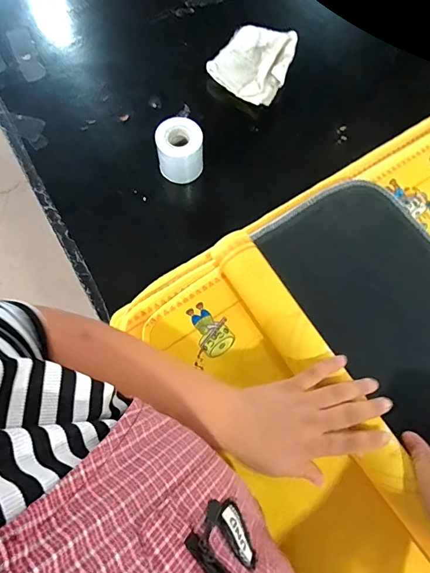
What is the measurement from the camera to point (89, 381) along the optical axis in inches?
9.78

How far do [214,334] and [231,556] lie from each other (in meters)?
0.286

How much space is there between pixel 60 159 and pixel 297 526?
603 millimetres

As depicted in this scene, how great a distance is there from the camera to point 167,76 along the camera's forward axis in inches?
26.12

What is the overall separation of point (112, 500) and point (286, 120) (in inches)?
24.16

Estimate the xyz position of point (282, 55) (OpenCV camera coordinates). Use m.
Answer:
(0.108, -0.371, 0.617)

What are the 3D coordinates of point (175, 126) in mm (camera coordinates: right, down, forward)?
(-56, -225, 541)

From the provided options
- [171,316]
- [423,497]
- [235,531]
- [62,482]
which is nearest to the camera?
[62,482]

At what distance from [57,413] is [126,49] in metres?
0.674

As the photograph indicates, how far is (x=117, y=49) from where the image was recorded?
0.678 meters

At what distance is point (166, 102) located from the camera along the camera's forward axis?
643 millimetres

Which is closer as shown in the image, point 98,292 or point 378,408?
point 378,408

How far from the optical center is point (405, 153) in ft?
1.932

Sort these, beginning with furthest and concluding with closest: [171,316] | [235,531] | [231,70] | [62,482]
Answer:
[231,70], [171,316], [235,531], [62,482]

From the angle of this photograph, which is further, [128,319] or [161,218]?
[161,218]

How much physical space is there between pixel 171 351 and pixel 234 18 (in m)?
0.630

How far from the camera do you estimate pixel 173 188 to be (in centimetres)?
58.2

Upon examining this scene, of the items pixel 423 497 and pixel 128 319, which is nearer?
pixel 423 497

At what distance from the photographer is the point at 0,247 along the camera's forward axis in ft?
4.843

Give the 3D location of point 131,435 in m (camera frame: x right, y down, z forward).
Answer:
(-0.051, 0.090, 0.234)

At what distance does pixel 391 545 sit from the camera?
409 mm

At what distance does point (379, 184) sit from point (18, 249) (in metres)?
1.343

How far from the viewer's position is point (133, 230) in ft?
1.814
